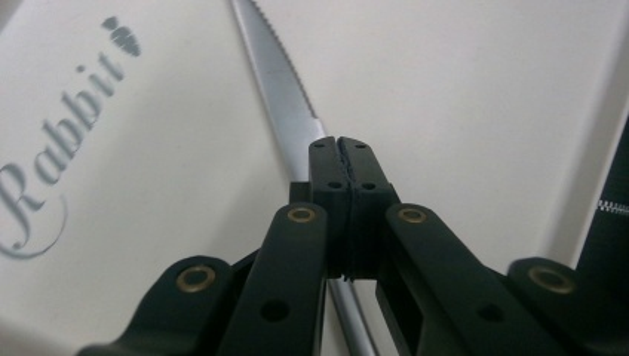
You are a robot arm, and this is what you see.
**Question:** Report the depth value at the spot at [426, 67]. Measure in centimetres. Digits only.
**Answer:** 15.5

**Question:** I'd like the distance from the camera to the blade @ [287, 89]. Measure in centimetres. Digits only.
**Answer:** 14.4

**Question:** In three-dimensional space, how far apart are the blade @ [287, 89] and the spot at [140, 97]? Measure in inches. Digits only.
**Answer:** 2.4

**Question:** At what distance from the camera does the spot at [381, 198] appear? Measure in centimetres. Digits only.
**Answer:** 7.8

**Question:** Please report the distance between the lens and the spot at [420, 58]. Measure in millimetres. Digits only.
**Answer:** 155

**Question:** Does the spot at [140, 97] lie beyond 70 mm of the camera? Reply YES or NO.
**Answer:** YES

